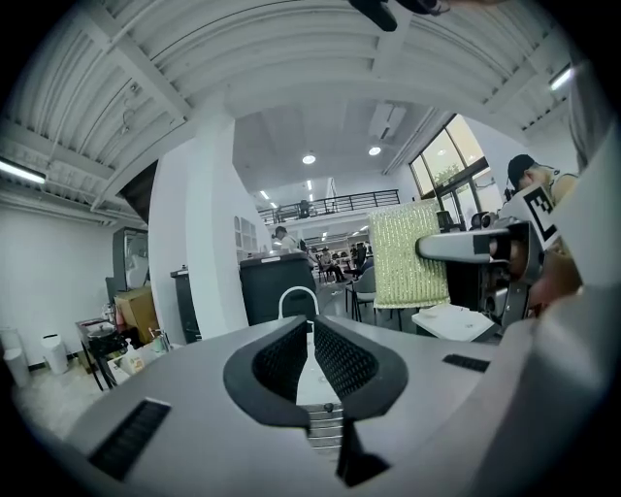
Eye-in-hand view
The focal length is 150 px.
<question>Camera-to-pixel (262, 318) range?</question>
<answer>970 millimeters</answer>
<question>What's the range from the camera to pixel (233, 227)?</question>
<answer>945 millimeters</answer>
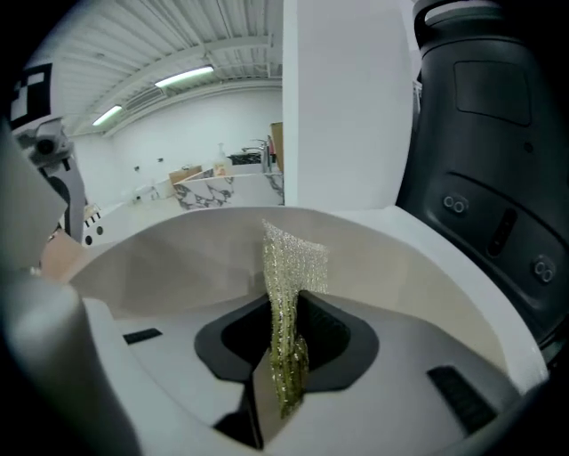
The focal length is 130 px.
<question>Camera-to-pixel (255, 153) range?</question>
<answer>1190 millimeters</answer>
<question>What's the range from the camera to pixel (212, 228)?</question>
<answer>119 millimeters</answer>
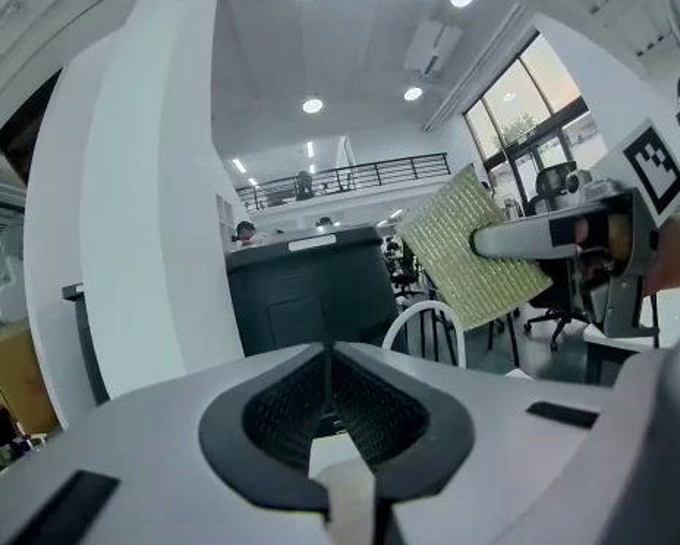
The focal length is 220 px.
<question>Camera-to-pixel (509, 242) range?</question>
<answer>139 millimeters</answer>
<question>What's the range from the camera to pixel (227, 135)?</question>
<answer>4806 millimeters</answer>
